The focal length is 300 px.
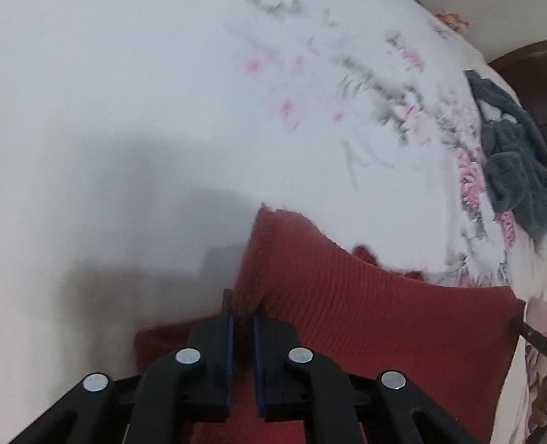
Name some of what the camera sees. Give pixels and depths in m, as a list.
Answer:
- bed [96,108]: 0.196 m

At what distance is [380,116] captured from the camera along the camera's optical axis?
41.4 cm

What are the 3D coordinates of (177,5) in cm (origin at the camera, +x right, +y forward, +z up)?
(-10.7, 27.7, 26.1)

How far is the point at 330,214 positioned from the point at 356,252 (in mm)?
46

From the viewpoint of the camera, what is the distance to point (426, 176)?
0.429 metres

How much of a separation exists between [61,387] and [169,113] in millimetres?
227

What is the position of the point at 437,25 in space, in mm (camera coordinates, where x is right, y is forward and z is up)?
(679, 870, 771)

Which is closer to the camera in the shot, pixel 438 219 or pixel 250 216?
pixel 250 216

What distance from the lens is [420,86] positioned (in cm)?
52.9

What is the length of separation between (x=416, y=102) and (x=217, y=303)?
0.515 meters

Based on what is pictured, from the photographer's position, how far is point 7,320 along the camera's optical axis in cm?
12.0

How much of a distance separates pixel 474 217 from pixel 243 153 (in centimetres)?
46.3

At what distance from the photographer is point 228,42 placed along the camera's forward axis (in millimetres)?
305

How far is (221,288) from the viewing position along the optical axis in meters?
0.213

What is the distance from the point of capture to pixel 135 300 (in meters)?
0.176

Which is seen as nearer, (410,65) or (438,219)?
(438,219)

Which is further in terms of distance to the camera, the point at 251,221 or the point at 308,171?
the point at 308,171

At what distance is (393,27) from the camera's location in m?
0.581
